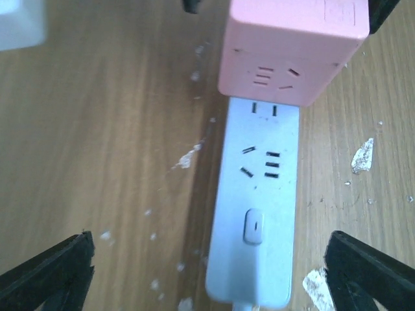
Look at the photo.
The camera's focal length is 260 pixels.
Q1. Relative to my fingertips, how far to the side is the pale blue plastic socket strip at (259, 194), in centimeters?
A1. 2.9 cm to the right.

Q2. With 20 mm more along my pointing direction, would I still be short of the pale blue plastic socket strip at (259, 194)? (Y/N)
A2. Y.

